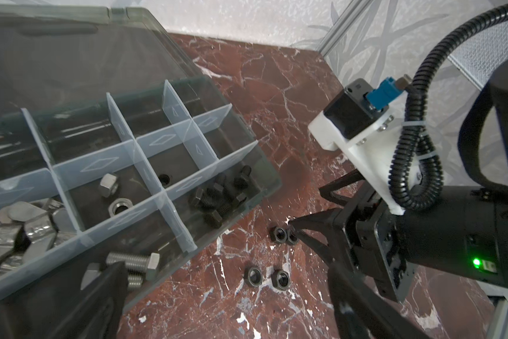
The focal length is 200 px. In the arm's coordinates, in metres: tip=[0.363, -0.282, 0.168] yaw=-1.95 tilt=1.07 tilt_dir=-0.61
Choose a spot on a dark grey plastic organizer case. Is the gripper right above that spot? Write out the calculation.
Dark grey plastic organizer case: pixel (266, 181)
Going straight down, the gripper lands at: (173, 287)
Offset right in the image ≈ 0.113 m
Offset up in the image ≈ 0.126 m
Image right, in the arm's axes = (cos(yaw), sin(yaw)) = (cos(-1.95), sin(-1.95)) = (-0.370, -0.929)
Image up, in the arm's axes = (-sin(yaw), cos(yaw)) = (0.929, -0.370)
Move = offset right × image right + offset up × image up = 0.113 × (-0.370, -0.929) + 0.126 × (0.929, -0.370) = (0.075, -0.152) m
New position = tip + move = (0.363, -0.282) + (0.075, -0.152) = (0.438, -0.434) m
Distance to move = √(0.075² + (-0.152)²) = 0.169 m
Lined up (within 0.02 m)? 0.169 ≥ 0.02, so no
